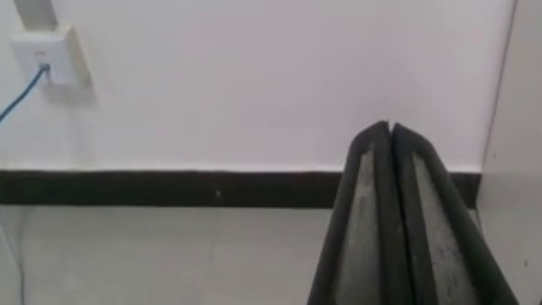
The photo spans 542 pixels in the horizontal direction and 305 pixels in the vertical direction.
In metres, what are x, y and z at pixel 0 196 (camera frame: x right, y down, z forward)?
(-0.344, 0.057, 0.770)

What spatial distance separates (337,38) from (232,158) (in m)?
0.206

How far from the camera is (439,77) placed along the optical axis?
0.614 m

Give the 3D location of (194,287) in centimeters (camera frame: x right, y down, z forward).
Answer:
(-8.8, 15.9, 67.5)

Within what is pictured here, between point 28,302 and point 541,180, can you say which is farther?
point 28,302

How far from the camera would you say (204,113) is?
673mm

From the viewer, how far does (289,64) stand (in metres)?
0.624

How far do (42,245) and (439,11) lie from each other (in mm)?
557

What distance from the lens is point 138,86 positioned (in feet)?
2.170

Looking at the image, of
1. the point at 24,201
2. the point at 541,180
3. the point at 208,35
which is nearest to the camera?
the point at 541,180

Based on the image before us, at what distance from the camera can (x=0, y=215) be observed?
78.1cm

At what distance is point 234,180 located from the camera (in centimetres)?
71.7

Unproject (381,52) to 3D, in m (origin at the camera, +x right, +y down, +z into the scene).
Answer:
(0.121, -0.109, 0.603)

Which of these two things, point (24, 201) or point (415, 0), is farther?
point (24, 201)

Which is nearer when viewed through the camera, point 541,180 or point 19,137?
point 541,180

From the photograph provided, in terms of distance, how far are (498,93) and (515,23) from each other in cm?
9.0

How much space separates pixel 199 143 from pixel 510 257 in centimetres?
38.4

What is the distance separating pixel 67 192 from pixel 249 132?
0.835 feet

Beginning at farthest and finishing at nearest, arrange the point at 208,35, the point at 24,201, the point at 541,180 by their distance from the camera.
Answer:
the point at 24,201, the point at 208,35, the point at 541,180

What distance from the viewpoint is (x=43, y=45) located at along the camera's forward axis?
0.618 m

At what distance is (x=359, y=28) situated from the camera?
590 millimetres

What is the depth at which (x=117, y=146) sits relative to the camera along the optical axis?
2.346 feet

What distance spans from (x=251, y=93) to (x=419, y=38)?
7.80 inches
